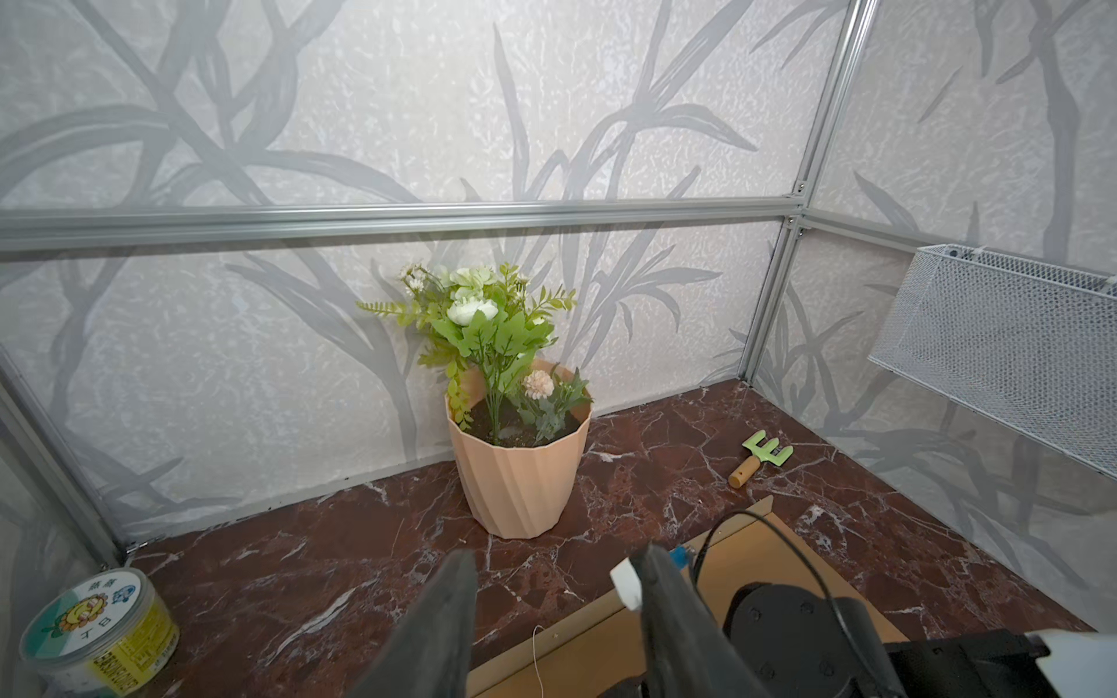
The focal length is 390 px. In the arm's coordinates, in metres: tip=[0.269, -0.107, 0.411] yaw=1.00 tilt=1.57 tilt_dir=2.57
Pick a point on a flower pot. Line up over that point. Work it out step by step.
Flower pot: pixel (519, 478)
Going straight down, the gripper lands: below the picture
Gap right in the picture ≈ -0.029 m
Gap up in the picture ≈ 0.291 m
Picture right, in the arm's axes = (cos(yaw), sin(yaw)) = (cos(1.00), sin(1.00)) = (0.540, 0.841)
Picture up, in the arm's axes = (-sin(yaw), cos(yaw)) = (-0.841, 0.540)
Move = gap right · picture right + gap up · picture up = -0.029 · (0.540, 0.841) + 0.291 · (-0.841, 0.540) = (-0.260, 0.133) m
Target = tip + move = (0.269, -0.107) + (-0.260, 0.133) = (0.009, 0.026) m
Length of the move = √((-0.260)² + 0.133²) = 0.292 m
Already lined up (within 0.02 m)? 0.292 ≥ 0.02, so no
